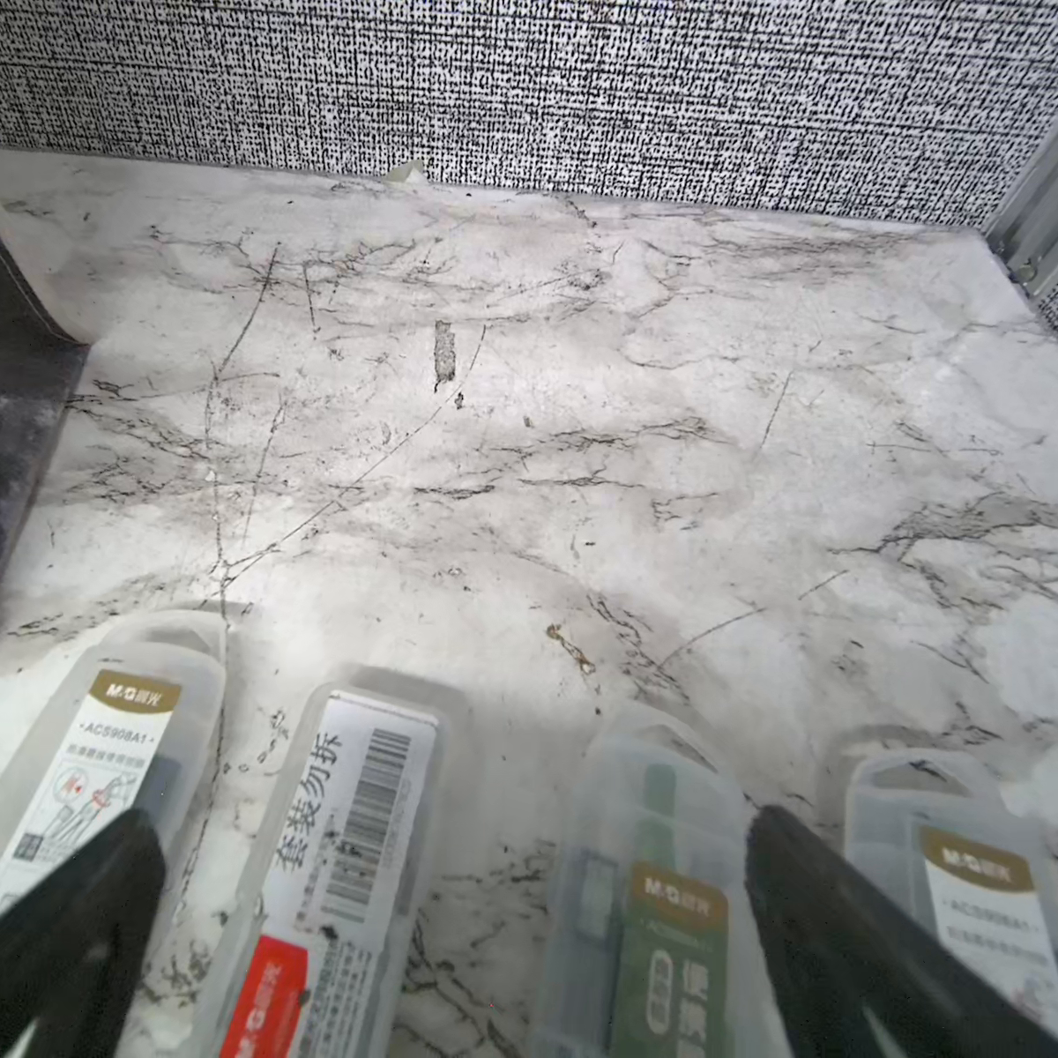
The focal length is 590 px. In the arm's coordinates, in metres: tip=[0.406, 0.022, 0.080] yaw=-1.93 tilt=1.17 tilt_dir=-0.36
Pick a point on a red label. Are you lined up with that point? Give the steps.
Red label: at (271, 997)
Where the gripper would land if lowered straight down: (453, 926)
Gap right in the image: about -0.037 m
Gap up in the image: about -0.015 m
Image right, in the arm's axes = (cos(yaw), sin(yaw)) = (cos(-1.93), sin(-1.93)) = (-0.352, -0.936)
Image up, in the arm's axes = (-sin(yaw), cos(yaw)) = (0.936, -0.352)
Move = gap right * image right + gap up * image up = -0.037 * (-0.352, -0.936) + (-0.015) * (0.936, -0.352) = (-0.001, 0.040) m
Target = tip + move = (0.406, 0.022) + (-0.001, 0.040) = (0.405, 0.062) m
Length of the move = sqrt((-0.001)^2 + 0.040^2) = 0.040 m
Lined up (within 0.02 m)? 0.040 >= 0.02, so no
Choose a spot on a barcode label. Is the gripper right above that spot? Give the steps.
Barcode label: at (360, 846)
Where the gripper would land if lowered straight down: (453, 926)
Gap right in the image: about -0.022 m
Gap up in the image: about 0.012 m
Image right, in the arm's axes = (cos(yaw), sin(yaw)) = (cos(-1.93), sin(-1.93)) = (-0.352, -0.936)
Image up, in the arm's axes = (-sin(yaw), cos(yaw)) = (0.936, -0.352)
Move = gap right * image right + gap up * image up = -0.022 * (-0.352, -0.936) + 0.012 * (0.936, -0.352) = (0.019, 0.016) m
Target = tip + move = (0.406, 0.022) + (0.019, 0.016) = (0.425, 0.038) m
Length of the move = sqrt(0.019^2 + 0.016^2) = 0.025 m
Lined up (within 0.02 m)? 0.025 >= 0.02, so no
